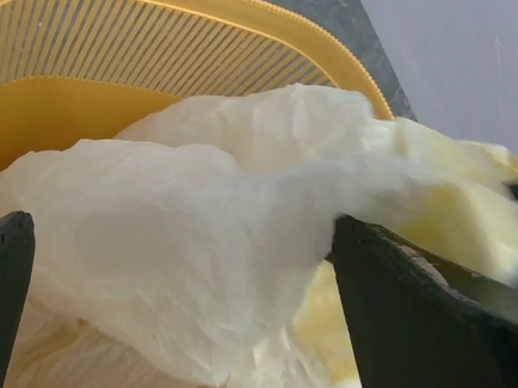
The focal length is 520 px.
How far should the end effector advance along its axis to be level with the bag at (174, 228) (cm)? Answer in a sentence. Measured along the approach axis, the fingertips are short of the bag at (174, 228) by 1.0 cm.
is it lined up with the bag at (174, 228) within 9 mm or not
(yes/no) No
